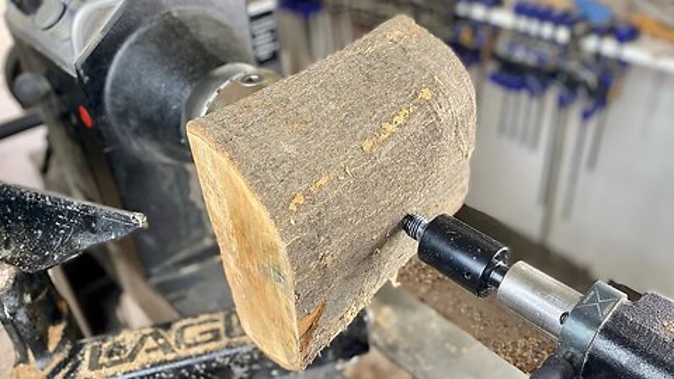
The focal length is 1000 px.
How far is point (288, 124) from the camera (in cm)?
66.5
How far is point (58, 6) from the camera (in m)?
0.874
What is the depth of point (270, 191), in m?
0.632
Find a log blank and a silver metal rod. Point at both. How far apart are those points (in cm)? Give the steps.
Log blank: at (332, 183), depth ≈ 65.5 cm
Silver metal rod: at (537, 298), depth ≈ 66.1 cm
Gap across the image ≈ 15.6 cm
Depth gap = 66.1 − 65.5 = 0.6 cm
Total distance = √(gap across the image² + depth gap²) = √(15.6² + 0.6²) = 15.6 cm
